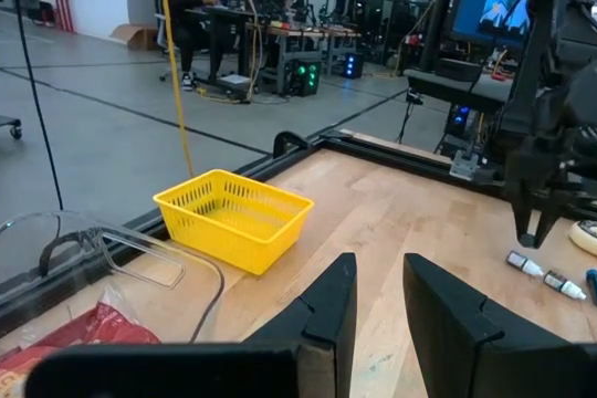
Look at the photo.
[INFO] horizontal and vertical fingertip correction for the red popcorn packet at pixel (x=107, y=325) (cm): left 18.2, down 11.5
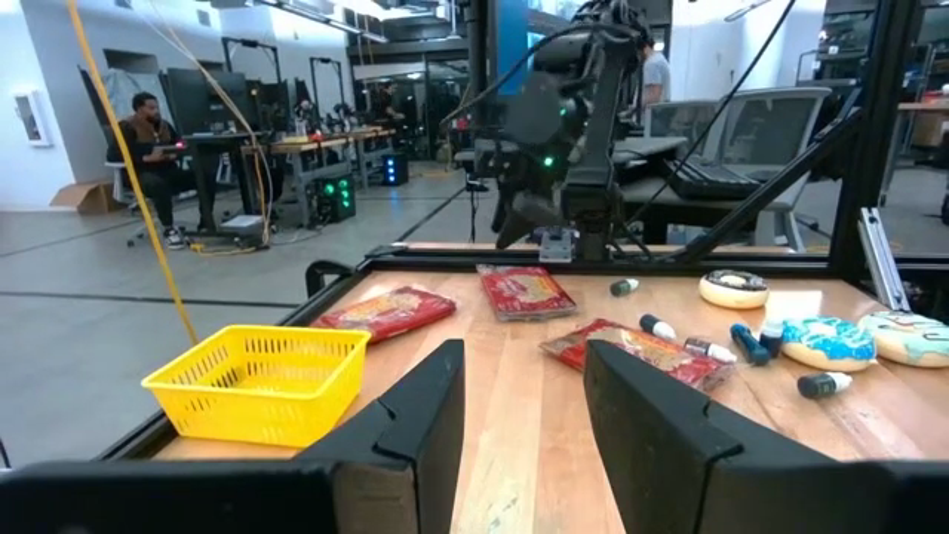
[INFO] horizontal and vertical fingertip correction for the yellow basket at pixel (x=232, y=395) (cm): left 19.6, down 15.4
